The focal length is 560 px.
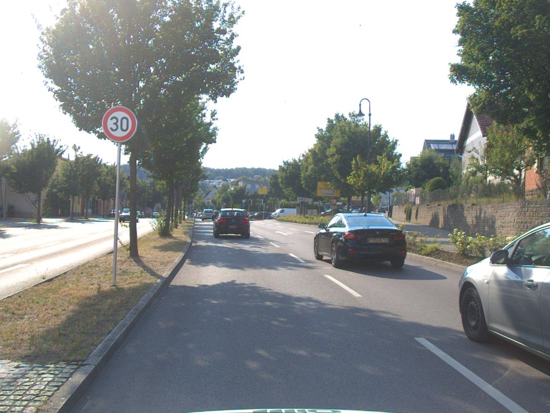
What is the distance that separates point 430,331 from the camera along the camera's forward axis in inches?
277

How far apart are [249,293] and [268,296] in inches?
17.4

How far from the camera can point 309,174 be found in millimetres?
46767

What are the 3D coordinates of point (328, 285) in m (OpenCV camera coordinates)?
(1.07, 1.50, 11.17)

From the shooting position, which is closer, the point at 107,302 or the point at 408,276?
the point at 107,302

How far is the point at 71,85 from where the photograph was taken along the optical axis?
43.1 ft

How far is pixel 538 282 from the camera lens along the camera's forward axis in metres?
5.27

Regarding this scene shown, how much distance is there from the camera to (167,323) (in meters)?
7.26

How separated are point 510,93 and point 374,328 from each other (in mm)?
7217

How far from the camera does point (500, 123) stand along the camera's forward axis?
12.2m

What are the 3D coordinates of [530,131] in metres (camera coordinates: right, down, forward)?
(5.15, -1.43, 11.27)

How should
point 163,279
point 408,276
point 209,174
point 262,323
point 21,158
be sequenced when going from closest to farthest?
point 262,323 → point 163,279 → point 408,276 → point 21,158 → point 209,174

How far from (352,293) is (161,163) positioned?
50.4 feet

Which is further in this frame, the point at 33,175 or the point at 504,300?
the point at 33,175

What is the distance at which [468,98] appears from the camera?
511 inches

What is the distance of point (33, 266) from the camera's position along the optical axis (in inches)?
537

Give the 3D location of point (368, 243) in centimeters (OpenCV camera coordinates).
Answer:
(227, 86, 1348)

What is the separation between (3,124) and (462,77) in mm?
31984

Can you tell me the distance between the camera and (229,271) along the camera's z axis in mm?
13220

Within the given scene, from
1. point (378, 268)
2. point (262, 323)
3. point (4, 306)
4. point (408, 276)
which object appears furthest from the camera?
point (378, 268)

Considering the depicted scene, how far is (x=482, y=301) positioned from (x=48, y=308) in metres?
5.59

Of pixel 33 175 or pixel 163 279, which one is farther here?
pixel 33 175

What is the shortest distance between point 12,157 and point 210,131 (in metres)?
20.4
